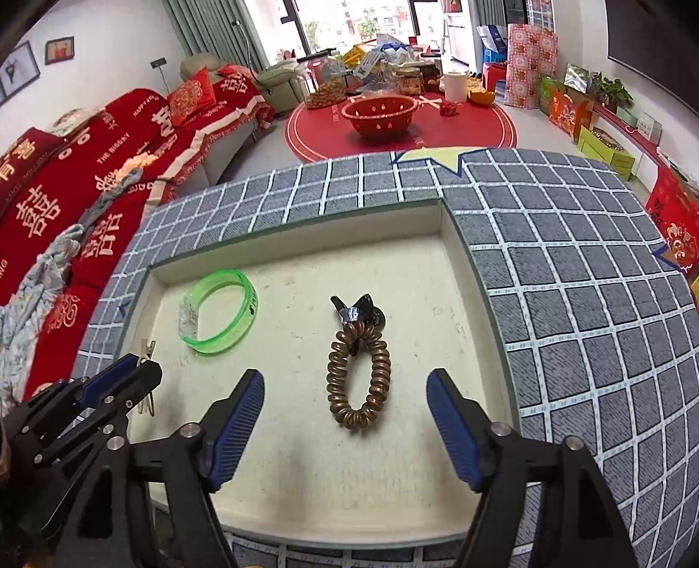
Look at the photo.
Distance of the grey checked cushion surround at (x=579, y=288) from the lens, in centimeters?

Somewhere near 16.3 cm.

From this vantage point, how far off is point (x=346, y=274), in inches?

Approximately 8.3 in.

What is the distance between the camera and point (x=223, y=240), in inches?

It's about 8.9 in away.

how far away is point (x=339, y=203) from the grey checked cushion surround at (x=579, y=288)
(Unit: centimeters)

About 23.2 cm, straight-line.

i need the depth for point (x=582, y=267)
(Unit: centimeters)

I'd say 17.2 cm.

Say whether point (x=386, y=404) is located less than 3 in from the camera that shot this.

nope

